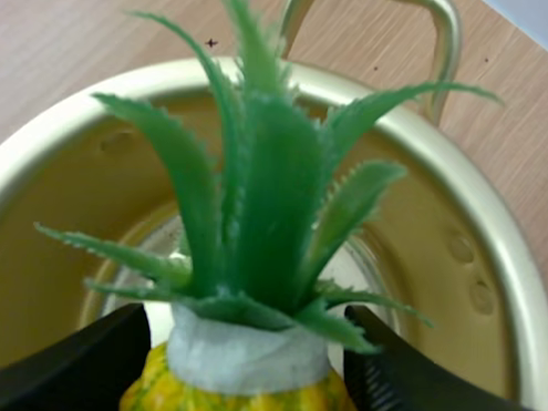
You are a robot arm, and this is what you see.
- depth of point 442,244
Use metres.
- around 0.126 metres
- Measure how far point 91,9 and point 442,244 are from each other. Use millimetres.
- around 198 millimetres
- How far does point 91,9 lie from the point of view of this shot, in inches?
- around 8.4 inches
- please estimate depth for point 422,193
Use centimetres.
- around 12.1 centimetres
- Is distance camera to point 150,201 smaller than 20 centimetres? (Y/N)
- Y
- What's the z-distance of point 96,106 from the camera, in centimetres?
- around 12.1 centimetres
